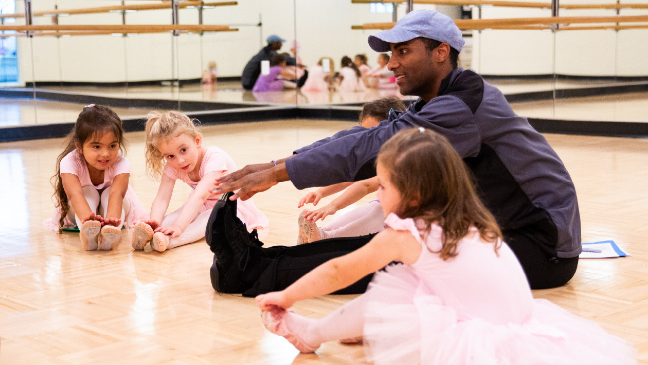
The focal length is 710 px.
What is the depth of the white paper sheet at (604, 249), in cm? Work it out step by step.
Edges: (578, 257), (629, 254)
Physical size: about 16.4 cm
Size in pixels = sqrt((629 - 578)^2 + (257 - 254)^2) = 51 px
Distance = focal length * physical size / size in pixels = 710 * 16.4 / 51 = 228.3 cm
